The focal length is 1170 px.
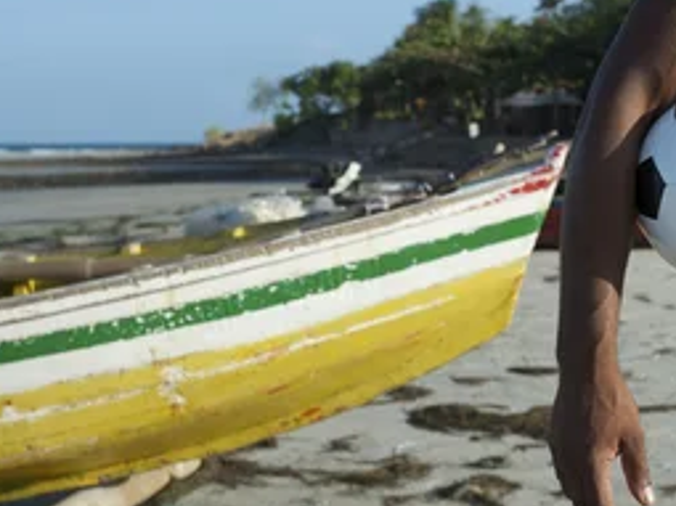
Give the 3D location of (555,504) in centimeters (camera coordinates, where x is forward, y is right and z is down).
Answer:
(480, 90, 104)

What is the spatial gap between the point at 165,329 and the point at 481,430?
6.80 feet

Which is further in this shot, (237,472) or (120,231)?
(120,231)

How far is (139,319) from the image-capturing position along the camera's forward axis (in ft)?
14.8

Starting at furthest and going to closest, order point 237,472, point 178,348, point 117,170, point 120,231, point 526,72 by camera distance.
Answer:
point 117,170 > point 526,72 > point 120,231 > point 237,472 > point 178,348

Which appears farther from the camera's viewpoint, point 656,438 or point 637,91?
point 656,438

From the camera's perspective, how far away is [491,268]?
18.8 feet

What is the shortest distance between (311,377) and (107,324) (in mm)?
981

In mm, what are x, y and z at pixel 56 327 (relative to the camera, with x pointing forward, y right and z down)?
(4424, -1028, 271)

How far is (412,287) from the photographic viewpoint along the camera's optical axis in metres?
5.25

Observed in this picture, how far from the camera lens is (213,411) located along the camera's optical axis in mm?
4823

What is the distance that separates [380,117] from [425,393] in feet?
179

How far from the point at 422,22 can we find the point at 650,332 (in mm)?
56105

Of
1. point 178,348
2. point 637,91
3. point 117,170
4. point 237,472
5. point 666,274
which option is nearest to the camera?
point 637,91

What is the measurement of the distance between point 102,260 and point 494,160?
2.38 m

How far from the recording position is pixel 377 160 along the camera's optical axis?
4952cm

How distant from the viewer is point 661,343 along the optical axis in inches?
310

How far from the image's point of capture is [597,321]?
1.53 meters

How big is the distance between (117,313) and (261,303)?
58cm

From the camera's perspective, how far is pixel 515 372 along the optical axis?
7352 mm

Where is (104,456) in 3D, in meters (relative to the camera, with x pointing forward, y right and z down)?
(4.76, -0.92, 0.81)

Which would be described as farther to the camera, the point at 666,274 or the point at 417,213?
the point at 666,274

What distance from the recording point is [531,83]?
143 ft
